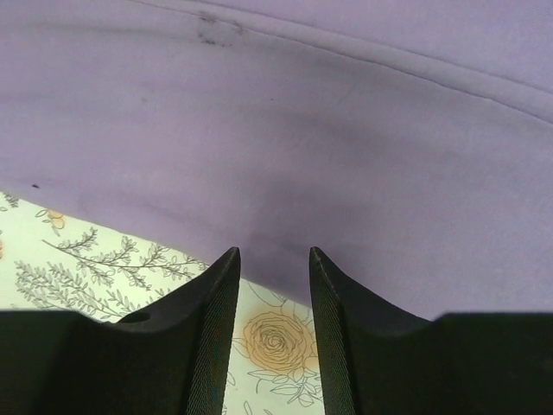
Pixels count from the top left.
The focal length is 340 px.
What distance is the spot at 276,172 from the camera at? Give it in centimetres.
The camera is 16.1 centimetres from the spot at 276,172.
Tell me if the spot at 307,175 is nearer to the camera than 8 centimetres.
no
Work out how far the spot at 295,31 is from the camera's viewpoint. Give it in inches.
The camera is 5.6 inches from the spot at 295,31.
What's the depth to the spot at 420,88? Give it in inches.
I'd say 5.4 inches.
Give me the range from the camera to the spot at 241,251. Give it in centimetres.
Close to 17.5 centimetres.
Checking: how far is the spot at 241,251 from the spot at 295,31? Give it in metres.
Best guess: 0.105 metres.
